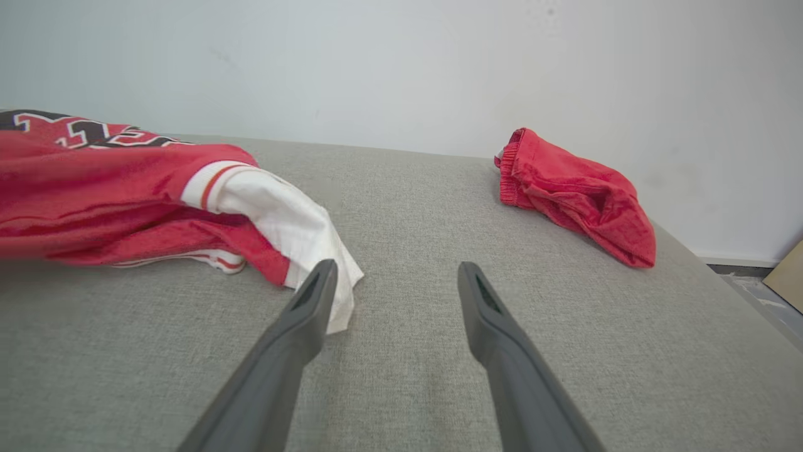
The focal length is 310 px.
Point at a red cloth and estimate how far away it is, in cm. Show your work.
Pixel: (559, 184)
Endpoints: (502, 158), (653, 233)
Size in the image = sqrt((653 - 502)^2 + (233 - 158)^2) = 169 px
Physical size ≈ 14.7 cm
Depth = focal length * physical size / size in the image = 310 * 14.7 / 169 = 27.0 cm
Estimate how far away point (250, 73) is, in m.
0.536
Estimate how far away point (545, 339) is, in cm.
18.9
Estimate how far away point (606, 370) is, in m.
0.179
